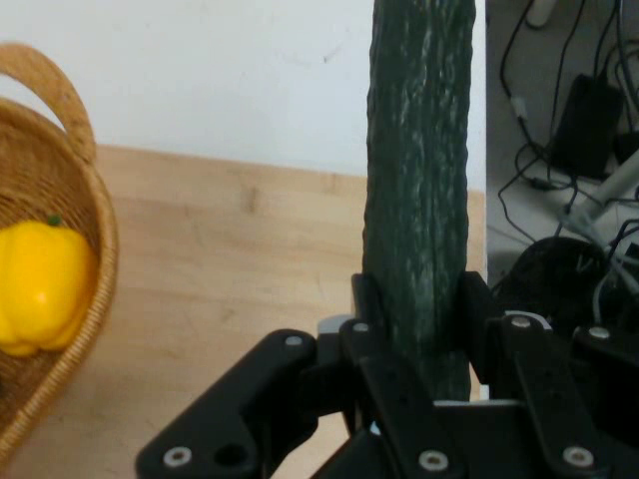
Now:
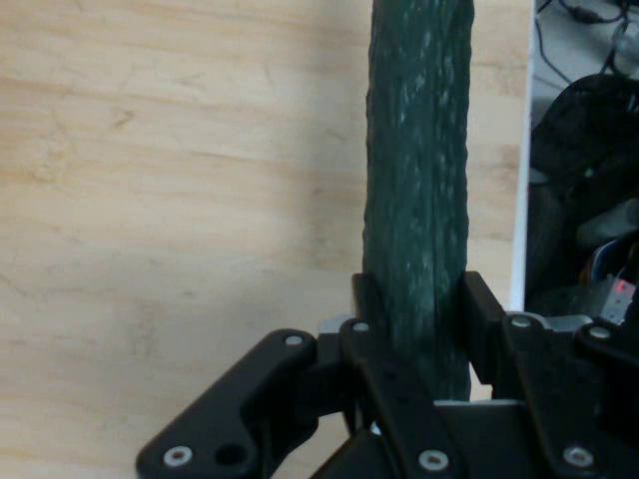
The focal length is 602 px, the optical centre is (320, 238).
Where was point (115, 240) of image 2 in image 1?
hidden
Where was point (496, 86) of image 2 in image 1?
hidden
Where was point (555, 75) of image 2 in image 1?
[519, 233]
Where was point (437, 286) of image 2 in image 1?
moved
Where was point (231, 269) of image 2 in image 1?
hidden
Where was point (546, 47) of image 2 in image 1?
[510, 211]
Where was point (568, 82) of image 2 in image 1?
[531, 240]
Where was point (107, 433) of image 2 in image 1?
out of view
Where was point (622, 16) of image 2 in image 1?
[572, 185]
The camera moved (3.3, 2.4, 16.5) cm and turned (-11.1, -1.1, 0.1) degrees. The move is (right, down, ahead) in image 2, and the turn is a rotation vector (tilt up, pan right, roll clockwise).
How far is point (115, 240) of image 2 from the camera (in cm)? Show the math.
Match in image 1: hidden, so can't triangulate
Depth by eye ≈ 28.0 cm
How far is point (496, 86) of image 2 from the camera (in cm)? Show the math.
Match in image 1: hidden, so can't triangulate
Depth by eye ≈ 30.3 cm
